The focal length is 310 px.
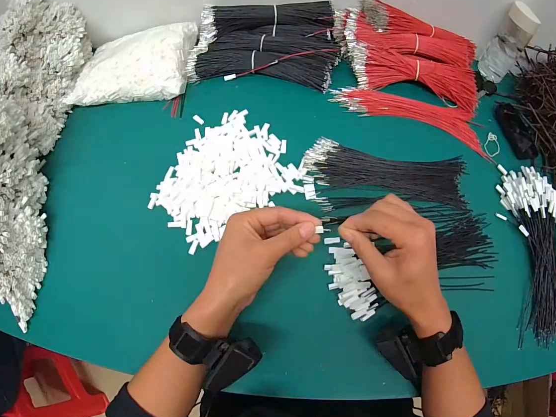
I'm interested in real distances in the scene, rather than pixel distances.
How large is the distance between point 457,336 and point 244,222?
9.90 inches

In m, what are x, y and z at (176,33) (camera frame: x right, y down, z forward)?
(-0.165, -0.304, 0.444)

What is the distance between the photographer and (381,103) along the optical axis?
1.416 feet

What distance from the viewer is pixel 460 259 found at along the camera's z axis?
36.6cm

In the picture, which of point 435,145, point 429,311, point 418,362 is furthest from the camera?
point 435,145

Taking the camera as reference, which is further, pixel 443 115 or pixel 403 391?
pixel 443 115

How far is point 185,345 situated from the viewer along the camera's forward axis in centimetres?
26.5

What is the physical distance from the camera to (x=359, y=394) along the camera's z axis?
31.1cm

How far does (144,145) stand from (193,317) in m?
0.283

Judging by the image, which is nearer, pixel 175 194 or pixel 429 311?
pixel 429 311

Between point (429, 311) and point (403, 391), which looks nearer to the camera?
point (429, 311)

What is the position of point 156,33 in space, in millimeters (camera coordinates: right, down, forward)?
(-205, -314, 446)

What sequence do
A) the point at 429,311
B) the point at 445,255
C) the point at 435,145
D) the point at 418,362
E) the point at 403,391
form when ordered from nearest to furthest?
the point at 429,311 < the point at 418,362 < the point at 403,391 < the point at 445,255 < the point at 435,145

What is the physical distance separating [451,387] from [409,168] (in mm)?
283

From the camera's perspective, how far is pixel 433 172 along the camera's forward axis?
395mm

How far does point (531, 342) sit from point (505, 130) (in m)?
0.360

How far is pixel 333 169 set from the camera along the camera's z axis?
395 mm

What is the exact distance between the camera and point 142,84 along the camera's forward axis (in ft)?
1.395

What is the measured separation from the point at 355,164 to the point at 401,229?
16.2 centimetres

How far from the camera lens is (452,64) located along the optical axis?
0.430 meters

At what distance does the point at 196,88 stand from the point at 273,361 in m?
0.415

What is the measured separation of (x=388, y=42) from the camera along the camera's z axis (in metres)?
0.429

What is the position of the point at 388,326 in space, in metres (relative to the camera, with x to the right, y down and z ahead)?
(0.130, 0.132, 0.319)
